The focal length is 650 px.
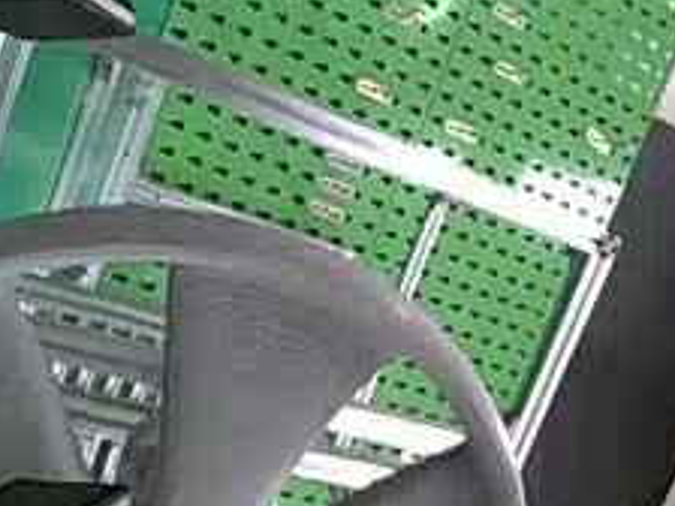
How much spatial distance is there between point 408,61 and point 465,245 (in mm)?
395

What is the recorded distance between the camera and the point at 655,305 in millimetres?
1569

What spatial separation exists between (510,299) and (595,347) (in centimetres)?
32.8

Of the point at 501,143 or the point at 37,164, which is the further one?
the point at 501,143

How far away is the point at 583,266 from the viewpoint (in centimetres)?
49.9

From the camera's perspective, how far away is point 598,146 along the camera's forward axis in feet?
4.502

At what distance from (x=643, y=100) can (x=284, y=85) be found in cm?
78.6

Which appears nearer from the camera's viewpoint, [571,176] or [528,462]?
[571,176]

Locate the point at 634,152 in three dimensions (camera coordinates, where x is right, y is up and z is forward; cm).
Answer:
(66.9, 22.9, 138.9)

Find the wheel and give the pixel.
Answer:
(236, 374)

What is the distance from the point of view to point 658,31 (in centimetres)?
134.0

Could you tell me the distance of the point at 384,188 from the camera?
4.291 ft

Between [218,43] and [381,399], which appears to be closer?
[218,43]

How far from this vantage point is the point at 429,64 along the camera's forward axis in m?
1.273

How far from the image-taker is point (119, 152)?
1.179 m

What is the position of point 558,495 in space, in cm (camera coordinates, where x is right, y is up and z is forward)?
(58.7, -64.6, 165.3)

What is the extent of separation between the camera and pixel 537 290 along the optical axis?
142.1 cm

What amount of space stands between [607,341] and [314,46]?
0.999 meters
